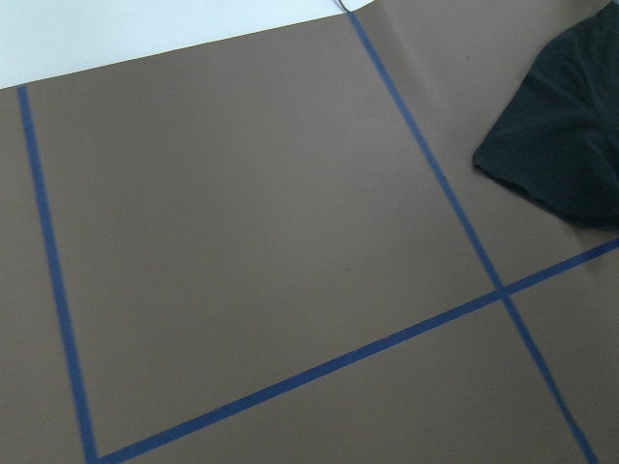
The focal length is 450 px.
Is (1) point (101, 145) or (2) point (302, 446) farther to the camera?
(1) point (101, 145)

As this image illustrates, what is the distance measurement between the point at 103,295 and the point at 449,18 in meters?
0.548

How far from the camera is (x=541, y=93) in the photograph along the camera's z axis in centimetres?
57.3

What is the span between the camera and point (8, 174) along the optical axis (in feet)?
1.482

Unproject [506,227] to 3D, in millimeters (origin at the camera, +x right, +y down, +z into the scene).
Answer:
(215, -8, 492)

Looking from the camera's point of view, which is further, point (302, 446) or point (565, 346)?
point (565, 346)

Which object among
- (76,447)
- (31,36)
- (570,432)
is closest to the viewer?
(76,447)

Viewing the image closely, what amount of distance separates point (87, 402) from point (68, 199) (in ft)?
0.647

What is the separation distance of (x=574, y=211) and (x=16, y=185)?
59.6cm

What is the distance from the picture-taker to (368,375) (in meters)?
0.416

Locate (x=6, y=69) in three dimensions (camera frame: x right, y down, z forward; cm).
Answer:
(-34.0, -18.6, 50.0)

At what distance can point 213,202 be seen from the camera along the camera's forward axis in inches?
18.30

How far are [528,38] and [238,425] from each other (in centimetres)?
60.4

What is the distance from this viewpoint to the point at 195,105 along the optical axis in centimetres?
50.8

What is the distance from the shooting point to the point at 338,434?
1.291 ft

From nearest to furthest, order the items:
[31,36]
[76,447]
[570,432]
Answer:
[76,447]
[570,432]
[31,36]

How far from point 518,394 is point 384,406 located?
0.430 ft

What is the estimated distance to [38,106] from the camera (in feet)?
1.590

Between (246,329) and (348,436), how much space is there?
0.131 m

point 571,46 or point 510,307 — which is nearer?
point 510,307

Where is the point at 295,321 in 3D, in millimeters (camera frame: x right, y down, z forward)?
(-14, 82, 427)

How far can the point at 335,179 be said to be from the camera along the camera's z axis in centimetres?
49.1

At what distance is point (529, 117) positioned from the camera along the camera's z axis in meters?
0.555
